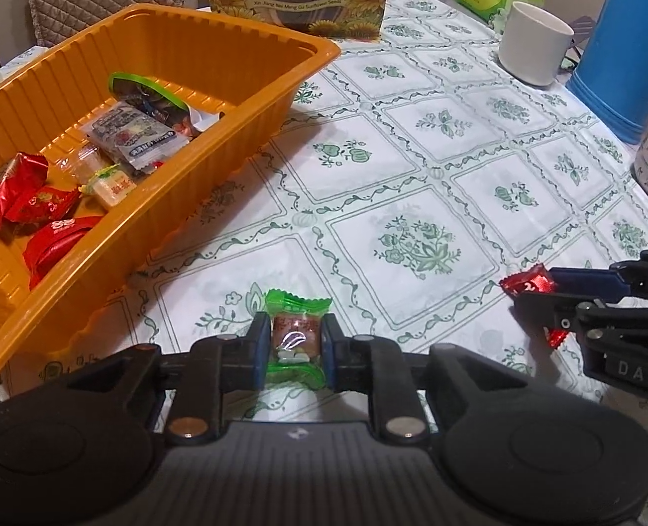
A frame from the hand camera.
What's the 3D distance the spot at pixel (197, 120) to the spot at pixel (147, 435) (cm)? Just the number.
20.7
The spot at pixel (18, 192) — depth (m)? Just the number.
0.178
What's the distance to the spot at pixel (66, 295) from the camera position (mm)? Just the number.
125
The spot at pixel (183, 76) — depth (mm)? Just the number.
272
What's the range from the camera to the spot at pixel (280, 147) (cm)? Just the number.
24.6
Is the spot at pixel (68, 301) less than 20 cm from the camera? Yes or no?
Yes.
